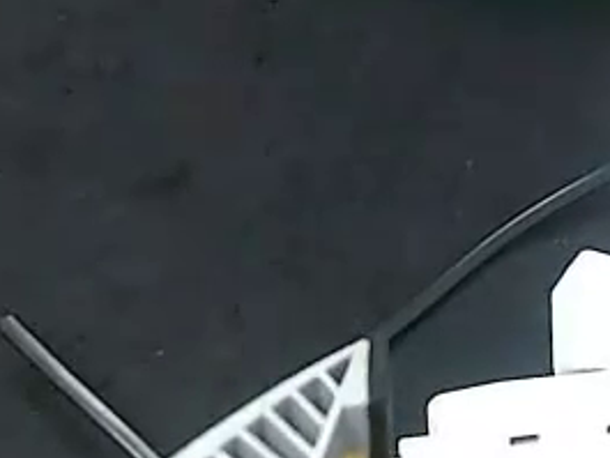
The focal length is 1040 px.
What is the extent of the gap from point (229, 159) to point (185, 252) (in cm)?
3.1

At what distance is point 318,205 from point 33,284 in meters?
0.073

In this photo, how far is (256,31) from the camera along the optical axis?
0.315 metres

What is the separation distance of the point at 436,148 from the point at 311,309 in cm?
6.3

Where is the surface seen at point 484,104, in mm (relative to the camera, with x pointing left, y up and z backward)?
(-53, 37, -305)

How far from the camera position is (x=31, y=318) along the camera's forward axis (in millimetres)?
259

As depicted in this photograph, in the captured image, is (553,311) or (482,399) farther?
(553,311)

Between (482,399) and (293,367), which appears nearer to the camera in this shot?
(482,399)

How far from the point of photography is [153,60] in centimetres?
30.6

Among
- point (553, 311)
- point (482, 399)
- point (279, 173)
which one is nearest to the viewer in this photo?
point (482, 399)

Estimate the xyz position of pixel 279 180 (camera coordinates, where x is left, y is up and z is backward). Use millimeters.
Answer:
(7, 13, -285)

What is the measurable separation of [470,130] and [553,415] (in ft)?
0.339

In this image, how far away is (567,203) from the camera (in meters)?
0.287

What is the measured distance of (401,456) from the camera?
23.0cm

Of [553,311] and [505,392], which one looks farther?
[553,311]

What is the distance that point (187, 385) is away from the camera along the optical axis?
252 millimetres

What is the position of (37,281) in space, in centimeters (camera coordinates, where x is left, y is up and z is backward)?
(6.4, -1.3, -26.5)

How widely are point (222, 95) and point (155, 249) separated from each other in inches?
2.12

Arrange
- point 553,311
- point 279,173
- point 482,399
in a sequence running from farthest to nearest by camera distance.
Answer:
point 279,173
point 553,311
point 482,399

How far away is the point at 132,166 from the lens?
285mm

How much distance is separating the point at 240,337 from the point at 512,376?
0.221 feet

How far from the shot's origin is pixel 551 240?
280mm

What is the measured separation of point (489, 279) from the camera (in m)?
0.272
